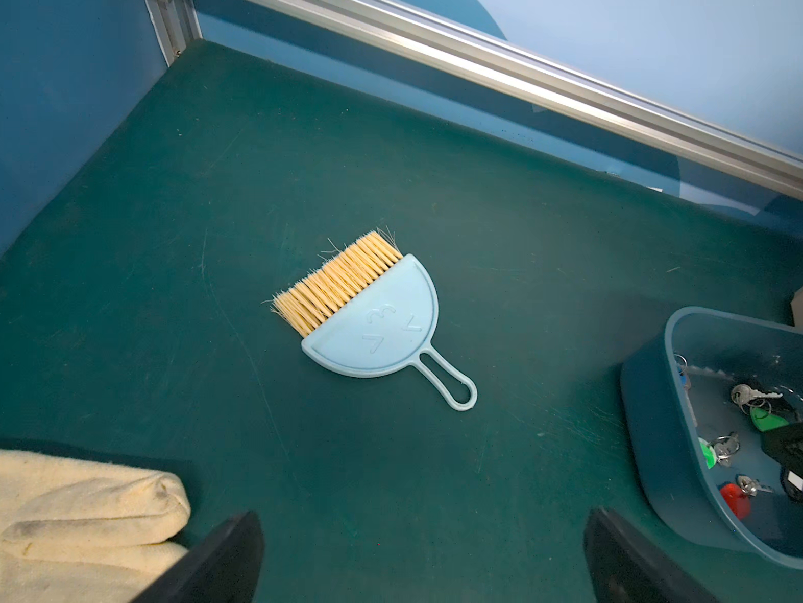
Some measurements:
how far is the hand from the brush at the finger tips
(1) 7.1 inches
(2) 11.9 inches
(3) 4.2 inches
=> 1
